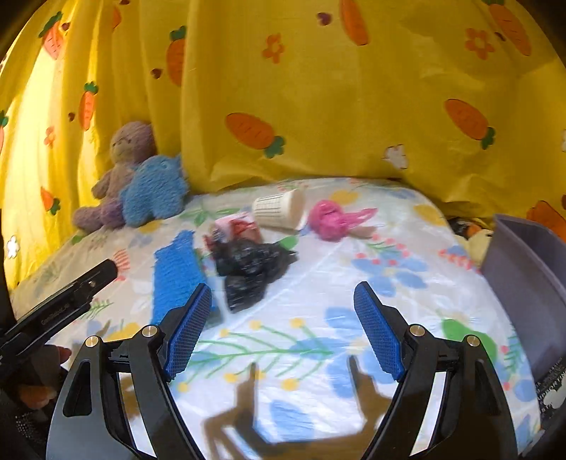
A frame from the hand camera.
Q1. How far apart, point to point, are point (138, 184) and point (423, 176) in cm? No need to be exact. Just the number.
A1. 68

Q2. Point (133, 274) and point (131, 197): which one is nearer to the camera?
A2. point (133, 274)

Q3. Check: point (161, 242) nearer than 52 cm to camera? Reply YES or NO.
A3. YES.

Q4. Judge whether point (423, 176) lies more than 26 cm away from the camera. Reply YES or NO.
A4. YES.

